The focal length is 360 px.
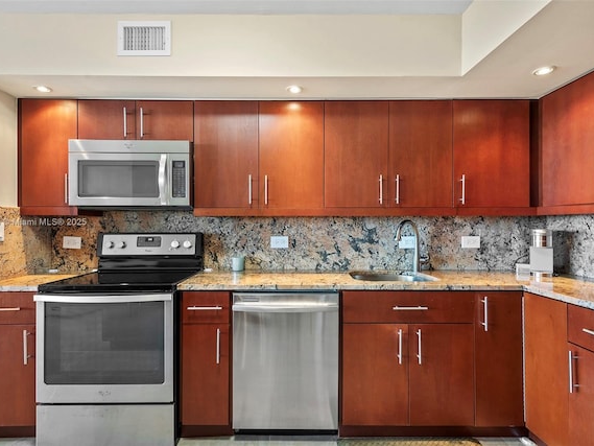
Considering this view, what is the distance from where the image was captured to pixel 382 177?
251 cm

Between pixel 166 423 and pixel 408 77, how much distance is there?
96.4 inches

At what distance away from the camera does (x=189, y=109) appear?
97.2 inches

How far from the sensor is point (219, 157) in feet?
8.15

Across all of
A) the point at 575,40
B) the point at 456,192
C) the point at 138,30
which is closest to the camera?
the point at 575,40

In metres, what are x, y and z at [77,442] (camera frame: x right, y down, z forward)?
(-1.24, 1.24, 2.00)

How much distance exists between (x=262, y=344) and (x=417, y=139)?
1697 millimetres

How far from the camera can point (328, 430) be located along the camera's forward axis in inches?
84.0

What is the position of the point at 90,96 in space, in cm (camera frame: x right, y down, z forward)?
(-140, -86, 241)

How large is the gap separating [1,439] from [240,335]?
157 centimetres

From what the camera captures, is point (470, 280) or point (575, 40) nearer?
point (575, 40)

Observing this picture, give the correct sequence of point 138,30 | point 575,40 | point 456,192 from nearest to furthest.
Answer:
1. point 575,40
2. point 138,30
3. point 456,192

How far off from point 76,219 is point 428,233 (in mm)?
2716

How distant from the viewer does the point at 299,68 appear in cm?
212

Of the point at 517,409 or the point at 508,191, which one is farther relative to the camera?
the point at 508,191

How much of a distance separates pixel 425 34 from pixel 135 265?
96.6 inches

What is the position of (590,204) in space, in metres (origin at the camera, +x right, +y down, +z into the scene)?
(1.68, -0.11, 2.11)

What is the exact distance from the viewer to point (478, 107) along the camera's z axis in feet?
8.30

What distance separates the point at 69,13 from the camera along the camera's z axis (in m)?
2.08

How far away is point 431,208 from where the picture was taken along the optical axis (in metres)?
2.52

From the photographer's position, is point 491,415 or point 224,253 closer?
point 491,415

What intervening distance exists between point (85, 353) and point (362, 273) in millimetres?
1858

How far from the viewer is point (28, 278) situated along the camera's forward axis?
2.32 meters
